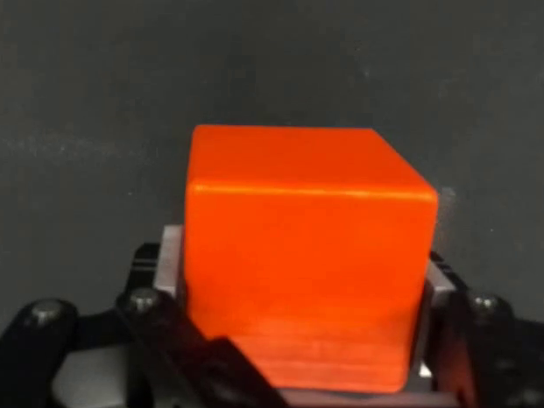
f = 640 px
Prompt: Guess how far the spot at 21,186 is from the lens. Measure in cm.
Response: Roughly 20.8 cm from the viewpoint.

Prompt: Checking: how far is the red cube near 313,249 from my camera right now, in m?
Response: About 0.138 m.

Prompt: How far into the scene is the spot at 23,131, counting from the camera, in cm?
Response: Depth: 20.1 cm.

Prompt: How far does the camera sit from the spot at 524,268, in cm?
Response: 22.7 cm from the camera.

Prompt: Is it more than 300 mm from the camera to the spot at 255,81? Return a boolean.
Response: false

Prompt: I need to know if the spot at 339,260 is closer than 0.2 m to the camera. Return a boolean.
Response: true

